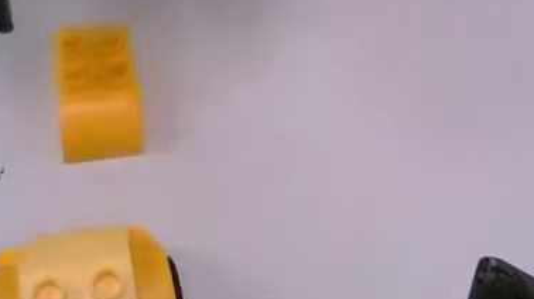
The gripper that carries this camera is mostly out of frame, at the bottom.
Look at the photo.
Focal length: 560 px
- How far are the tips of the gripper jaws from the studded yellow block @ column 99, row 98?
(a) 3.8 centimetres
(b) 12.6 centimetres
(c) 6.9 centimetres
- b
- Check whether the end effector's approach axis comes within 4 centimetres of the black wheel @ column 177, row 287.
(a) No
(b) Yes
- a
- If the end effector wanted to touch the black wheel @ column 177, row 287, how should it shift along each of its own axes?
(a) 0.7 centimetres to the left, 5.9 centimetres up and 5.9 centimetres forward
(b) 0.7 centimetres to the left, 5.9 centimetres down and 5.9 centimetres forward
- b
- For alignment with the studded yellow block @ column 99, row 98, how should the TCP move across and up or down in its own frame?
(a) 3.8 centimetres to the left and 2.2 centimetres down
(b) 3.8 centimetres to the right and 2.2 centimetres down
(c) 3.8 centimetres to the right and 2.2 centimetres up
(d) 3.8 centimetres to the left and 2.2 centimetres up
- a
